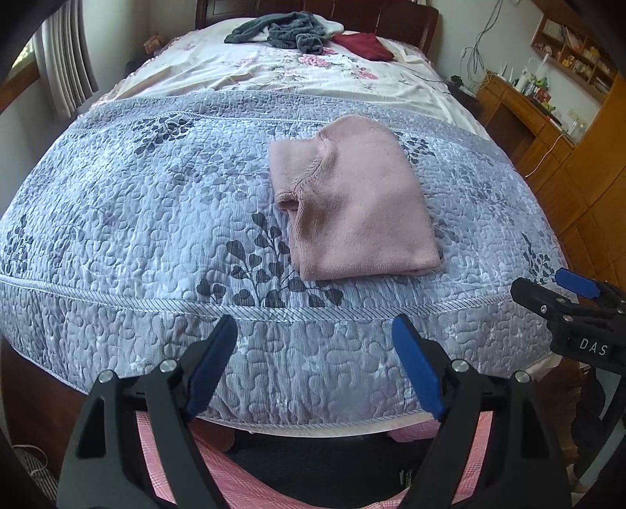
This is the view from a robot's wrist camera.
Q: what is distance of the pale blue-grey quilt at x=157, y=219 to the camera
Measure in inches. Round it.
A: 12
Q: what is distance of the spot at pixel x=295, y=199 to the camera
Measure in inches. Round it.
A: 12
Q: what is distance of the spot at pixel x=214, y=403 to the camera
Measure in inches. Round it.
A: 9
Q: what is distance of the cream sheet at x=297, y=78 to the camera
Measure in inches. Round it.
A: 27
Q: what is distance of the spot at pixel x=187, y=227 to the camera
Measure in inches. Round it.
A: 12
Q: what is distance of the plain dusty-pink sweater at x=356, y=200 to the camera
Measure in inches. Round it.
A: 13
